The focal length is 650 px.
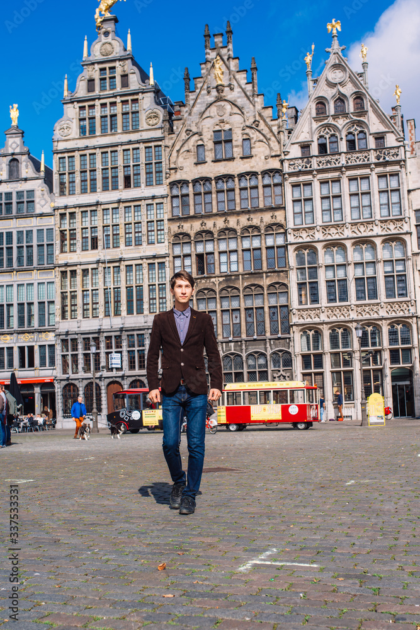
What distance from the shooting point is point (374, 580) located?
4117 mm

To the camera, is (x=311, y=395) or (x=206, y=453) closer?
(x=206, y=453)

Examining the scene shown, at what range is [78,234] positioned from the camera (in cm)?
4331

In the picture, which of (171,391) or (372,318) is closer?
(171,391)

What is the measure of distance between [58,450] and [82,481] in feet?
27.6

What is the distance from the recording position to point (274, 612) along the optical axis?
359 cm

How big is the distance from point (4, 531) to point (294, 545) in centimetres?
270

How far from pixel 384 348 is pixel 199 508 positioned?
3156cm

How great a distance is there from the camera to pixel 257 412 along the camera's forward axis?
30203 millimetres

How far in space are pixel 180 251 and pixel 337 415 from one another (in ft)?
46.3

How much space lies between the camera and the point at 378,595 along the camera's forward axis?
12.6 ft

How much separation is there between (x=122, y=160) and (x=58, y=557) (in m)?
40.1

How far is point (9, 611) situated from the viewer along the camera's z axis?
3668 mm

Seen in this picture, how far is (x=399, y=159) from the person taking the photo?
38.2 meters

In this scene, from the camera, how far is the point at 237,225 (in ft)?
133

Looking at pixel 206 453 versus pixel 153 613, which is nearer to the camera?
pixel 153 613

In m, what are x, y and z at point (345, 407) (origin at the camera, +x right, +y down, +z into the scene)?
(7.73, 5.30, 37.03)

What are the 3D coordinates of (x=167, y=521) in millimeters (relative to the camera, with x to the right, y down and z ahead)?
(-406, 1989, 6238)

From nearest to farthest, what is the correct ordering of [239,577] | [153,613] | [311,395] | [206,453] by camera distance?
[153,613]
[239,577]
[206,453]
[311,395]

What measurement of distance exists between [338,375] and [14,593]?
115 ft

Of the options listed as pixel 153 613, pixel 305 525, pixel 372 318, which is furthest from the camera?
pixel 372 318

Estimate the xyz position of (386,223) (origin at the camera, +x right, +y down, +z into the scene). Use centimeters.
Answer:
(1031, -530, 3778)

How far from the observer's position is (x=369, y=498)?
743 cm
